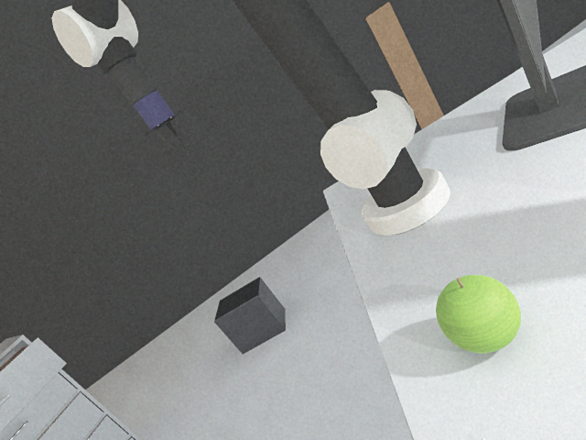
Distance between the surface at (523, 258) and the surface at (424, 284) please
I need it in cm.
About 10.5 centimetres.

Given the surface at (487, 346) and the surface at (424, 284), return the one closer to the camera.
The surface at (487, 346).

Could you estimate how far the surface at (528, 175) is from the camera, in cm?
About 50.7 centimetres.

Which of the surface at (210, 207) or the surface at (579, 250) is the shorter distance from the camera?
The surface at (579, 250).

Determine whether the surface at (455, 266) is positioned at a distance of less than 80 centimetres from the camera. (yes/no)
Yes.

camera to the surface at (523, 258) distance pls
I need it in cm.
About 39.6 centimetres.

Using depth, how far is the surface at (455, 266) from the surface at (210, 207), in cm?
About 261.1 centimetres.

